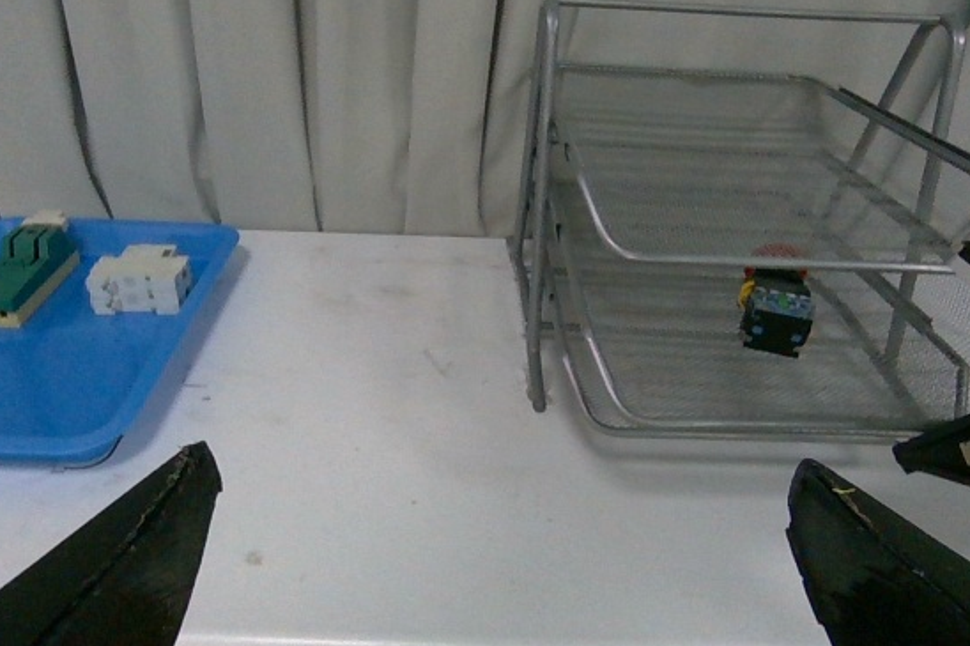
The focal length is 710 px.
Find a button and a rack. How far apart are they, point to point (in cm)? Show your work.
Button: pixel (763, 321), depth ≈ 41.8 cm
Rack: pixel (544, 188), depth ≈ 51.9 cm
Gap in the image plane ≈ 14.9 cm
Depth gap = 51.9 - 41.8 = 10.1 cm
Straight-line distance = sqrt(gap in the image plane^2 + depth gap^2) = sqrt(14.9^2 + 10.1^2) = 18.0 cm
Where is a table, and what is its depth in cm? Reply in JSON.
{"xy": [377, 455], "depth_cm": 47.2}
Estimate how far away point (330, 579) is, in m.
0.386
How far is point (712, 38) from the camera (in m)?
0.622
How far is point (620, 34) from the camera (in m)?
0.621
